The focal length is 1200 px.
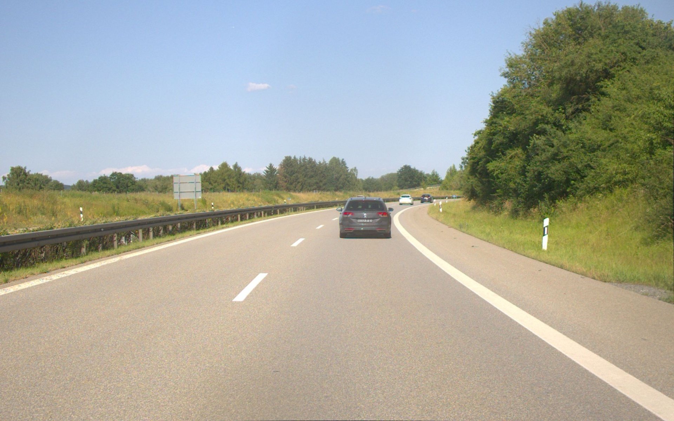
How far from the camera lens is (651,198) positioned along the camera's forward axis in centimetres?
3939

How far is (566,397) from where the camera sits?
9.12 metres

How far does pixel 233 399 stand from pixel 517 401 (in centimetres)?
209

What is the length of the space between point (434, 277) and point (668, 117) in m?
20.3

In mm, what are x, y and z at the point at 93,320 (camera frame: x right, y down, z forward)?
(-2823, 1327, 14057)

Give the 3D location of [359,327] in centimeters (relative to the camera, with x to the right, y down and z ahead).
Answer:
(28, 137, 1358)

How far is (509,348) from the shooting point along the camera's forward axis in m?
12.0

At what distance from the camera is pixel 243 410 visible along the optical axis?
841 cm

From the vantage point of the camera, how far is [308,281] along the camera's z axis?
2043cm

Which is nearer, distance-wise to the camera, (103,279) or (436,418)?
(436,418)

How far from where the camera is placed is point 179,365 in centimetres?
1051

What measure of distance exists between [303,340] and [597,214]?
110 ft

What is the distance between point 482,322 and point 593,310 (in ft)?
7.83

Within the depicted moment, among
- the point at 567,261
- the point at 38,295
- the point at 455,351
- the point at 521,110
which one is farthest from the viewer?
the point at 521,110

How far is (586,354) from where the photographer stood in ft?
37.8

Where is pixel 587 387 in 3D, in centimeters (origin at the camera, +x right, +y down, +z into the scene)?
(203, 144, 964)

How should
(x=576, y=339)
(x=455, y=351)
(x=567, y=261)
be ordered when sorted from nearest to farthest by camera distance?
(x=455, y=351) < (x=576, y=339) < (x=567, y=261)

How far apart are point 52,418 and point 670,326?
26.9 feet

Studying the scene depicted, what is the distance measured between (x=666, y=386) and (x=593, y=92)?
48876 millimetres

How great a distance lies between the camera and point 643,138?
142 ft

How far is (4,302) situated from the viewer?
1625cm

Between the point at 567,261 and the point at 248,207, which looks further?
the point at 248,207
